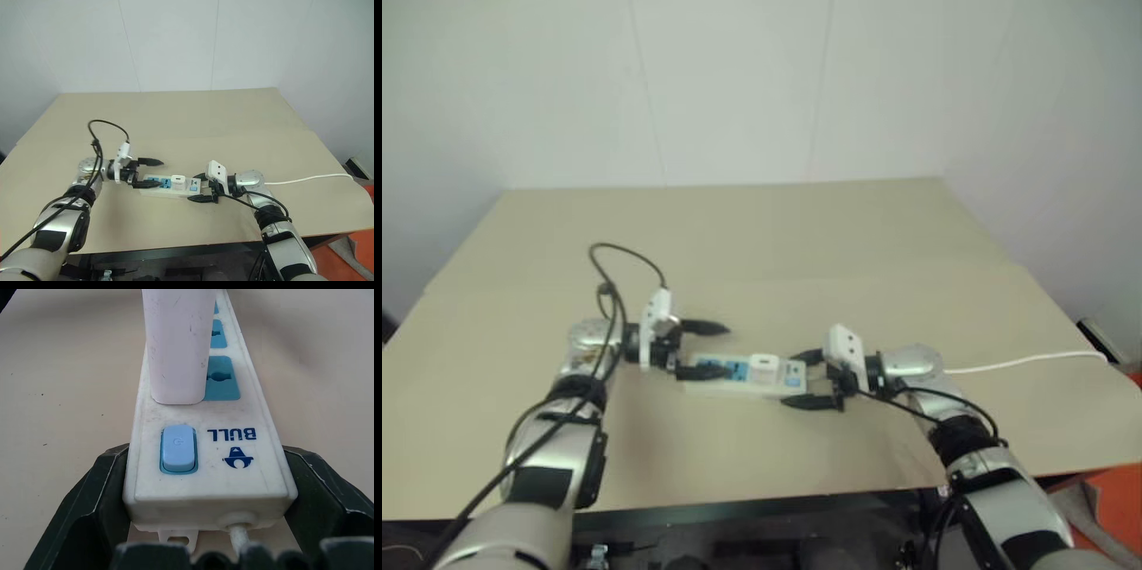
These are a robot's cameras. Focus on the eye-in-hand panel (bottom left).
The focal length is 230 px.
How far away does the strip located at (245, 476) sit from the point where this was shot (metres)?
Approximately 0.07 m.

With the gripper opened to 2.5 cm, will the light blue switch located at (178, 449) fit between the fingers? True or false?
True.

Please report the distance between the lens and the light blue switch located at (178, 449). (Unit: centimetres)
Approximately 8 cm.

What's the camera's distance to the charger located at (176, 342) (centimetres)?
Approximately 8 cm.

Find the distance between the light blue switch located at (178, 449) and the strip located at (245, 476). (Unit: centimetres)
Approximately 2 cm.

